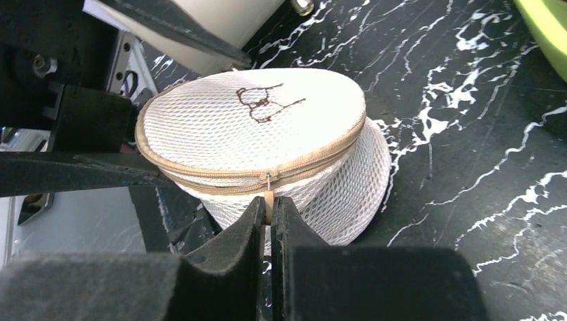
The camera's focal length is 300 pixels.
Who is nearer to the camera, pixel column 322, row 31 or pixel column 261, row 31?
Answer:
Pixel column 322, row 31
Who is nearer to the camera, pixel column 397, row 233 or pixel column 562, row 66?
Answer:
Pixel column 562, row 66
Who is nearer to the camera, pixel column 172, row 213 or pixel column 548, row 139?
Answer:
Pixel column 548, row 139
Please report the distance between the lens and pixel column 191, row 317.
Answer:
0.040m
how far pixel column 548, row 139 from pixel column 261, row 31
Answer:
0.365m
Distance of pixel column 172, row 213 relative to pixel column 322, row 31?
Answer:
0.315m
